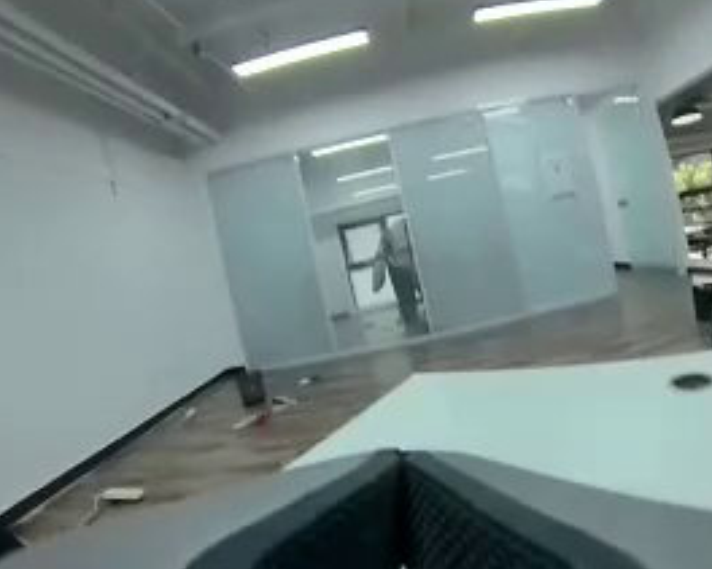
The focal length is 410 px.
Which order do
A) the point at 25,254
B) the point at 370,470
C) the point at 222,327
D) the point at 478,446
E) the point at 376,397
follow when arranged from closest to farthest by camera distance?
the point at 370,470 < the point at 478,446 < the point at 25,254 < the point at 376,397 < the point at 222,327

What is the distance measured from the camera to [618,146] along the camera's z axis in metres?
4.242

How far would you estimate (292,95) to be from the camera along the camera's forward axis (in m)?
4.410

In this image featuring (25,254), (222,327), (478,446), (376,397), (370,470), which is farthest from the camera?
(222,327)

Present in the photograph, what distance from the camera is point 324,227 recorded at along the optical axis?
4.592 m

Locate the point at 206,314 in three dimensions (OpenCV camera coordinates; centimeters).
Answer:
(-162.6, 32.9, 433.4)

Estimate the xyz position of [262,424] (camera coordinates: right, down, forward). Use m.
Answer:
(-0.690, 1.031, 2.912)

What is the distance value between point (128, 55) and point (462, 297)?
409.1 centimetres

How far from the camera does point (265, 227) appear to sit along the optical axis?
4569 mm

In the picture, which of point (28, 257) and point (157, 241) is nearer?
point (28, 257)

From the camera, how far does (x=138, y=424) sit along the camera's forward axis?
3017mm

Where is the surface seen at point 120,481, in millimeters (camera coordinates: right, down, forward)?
(-1491, 1239, 2282)

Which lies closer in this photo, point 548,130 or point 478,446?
point 478,446

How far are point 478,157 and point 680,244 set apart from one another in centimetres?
270.0

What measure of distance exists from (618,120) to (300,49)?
388.4 centimetres

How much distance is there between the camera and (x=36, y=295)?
91.32 inches

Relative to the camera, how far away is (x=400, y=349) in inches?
170.26

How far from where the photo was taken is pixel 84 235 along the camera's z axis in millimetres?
2844

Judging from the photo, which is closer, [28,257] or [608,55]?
[28,257]

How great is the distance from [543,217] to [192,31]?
4.094m

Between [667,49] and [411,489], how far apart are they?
5.568 metres

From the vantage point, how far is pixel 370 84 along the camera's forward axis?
14.115 ft

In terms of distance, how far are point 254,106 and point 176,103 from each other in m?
0.914
